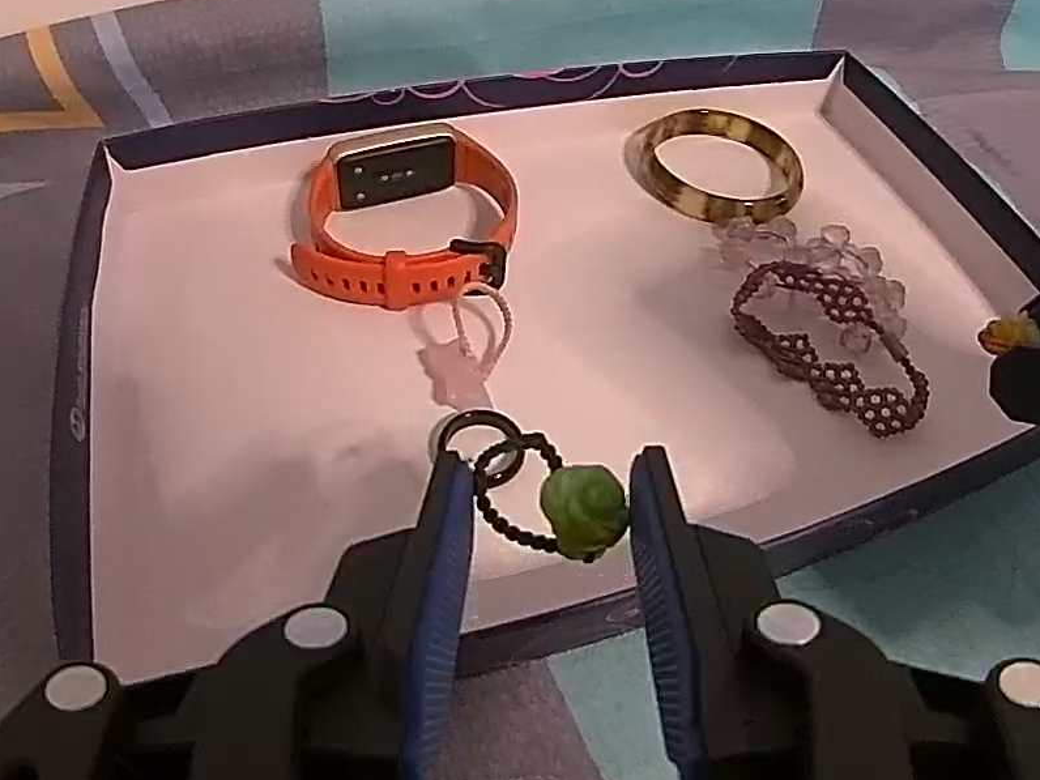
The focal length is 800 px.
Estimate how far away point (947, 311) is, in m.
0.25
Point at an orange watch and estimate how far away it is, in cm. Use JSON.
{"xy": [362, 173], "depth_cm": 25.4}
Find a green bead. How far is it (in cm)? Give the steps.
Location: (580, 497)
Edges: (567, 466), (605, 551)
Size in the image = √((605 - 567)² + (551 - 466)²) = 93 px
Real size ≈ 1.5 cm
Depth = focal length × real size / size in the image = 800 × 1.5 / 93 = 12.9 cm
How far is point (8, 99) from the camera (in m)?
0.27
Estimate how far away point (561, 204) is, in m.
0.28
